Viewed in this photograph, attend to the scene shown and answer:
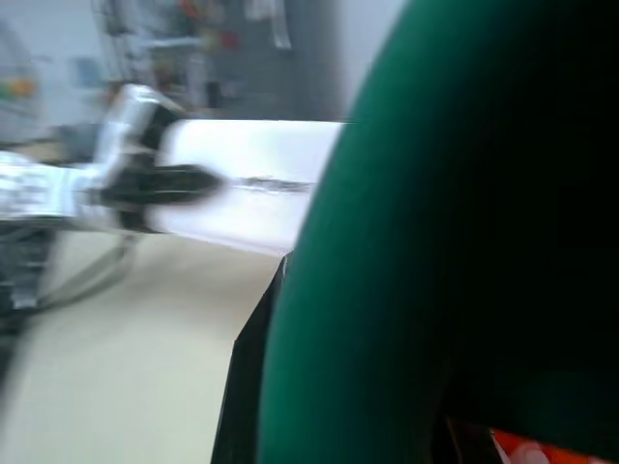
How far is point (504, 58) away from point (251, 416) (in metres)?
0.068

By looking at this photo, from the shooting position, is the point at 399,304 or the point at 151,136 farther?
the point at 151,136

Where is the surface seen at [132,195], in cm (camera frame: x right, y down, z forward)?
(-11.4, -2.4, 25.4)

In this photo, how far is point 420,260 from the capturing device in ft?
0.198

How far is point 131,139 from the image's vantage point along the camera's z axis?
25.7 cm

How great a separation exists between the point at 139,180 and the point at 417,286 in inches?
9.22

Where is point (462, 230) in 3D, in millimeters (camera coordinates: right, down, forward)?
(26, 0, 62)

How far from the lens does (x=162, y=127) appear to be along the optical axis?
26.0 centimetres

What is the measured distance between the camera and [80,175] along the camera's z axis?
0.283 metres

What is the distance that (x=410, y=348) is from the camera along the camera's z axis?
2.44 inches

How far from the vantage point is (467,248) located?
63 millimetres

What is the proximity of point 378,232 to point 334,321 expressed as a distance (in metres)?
0.015

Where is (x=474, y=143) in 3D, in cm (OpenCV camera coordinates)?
(2.7, -1.4, 5.9)

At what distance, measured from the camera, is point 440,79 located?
58mm

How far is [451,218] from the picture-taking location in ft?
0.199

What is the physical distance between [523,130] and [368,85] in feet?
0.083

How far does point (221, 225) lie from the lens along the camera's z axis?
229mm

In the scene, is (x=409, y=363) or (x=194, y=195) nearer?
(x=409, y=363)

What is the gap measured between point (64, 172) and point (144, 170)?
94 mm

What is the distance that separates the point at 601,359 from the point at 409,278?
0.112ft

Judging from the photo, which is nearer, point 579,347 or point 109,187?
point 579,347
